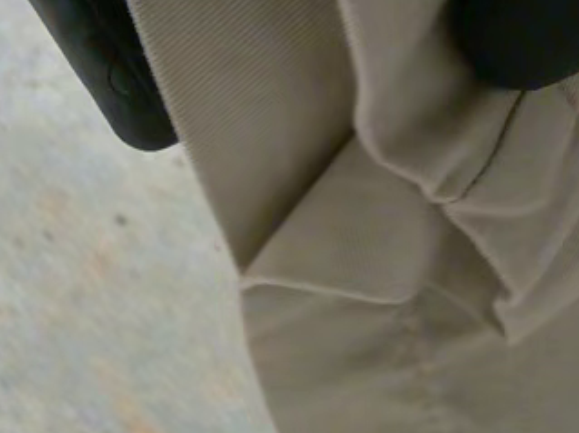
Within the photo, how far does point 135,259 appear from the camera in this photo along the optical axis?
25.67 inches

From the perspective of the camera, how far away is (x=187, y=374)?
64.7 cm

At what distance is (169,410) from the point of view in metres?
0.65

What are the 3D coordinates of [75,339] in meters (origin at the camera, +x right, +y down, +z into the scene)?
(-0.190, 0.108, 0.660)

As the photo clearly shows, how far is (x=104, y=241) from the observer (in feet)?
2.15

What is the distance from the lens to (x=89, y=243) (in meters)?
0.66

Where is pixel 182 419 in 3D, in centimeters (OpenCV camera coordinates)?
(-9.2, 17.5, 64.7)

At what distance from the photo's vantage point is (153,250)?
2.133 feet

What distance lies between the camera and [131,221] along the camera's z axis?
653 millimetres

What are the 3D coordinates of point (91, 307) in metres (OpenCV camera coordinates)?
(-0.175, 0.079, 0.658)

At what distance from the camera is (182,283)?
25.49 inches

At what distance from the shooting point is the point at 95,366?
0.66 metres
